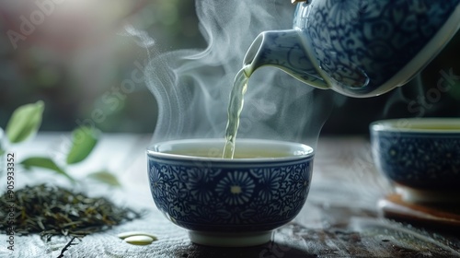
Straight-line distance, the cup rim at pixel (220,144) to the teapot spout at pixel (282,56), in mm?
78 mm.
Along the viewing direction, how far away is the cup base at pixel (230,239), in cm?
45 cm.
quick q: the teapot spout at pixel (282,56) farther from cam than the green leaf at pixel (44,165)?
No.
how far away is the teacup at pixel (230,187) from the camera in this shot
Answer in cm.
43 cm.
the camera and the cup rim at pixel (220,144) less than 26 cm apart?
No.
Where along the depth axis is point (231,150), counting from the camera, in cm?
50 cm.
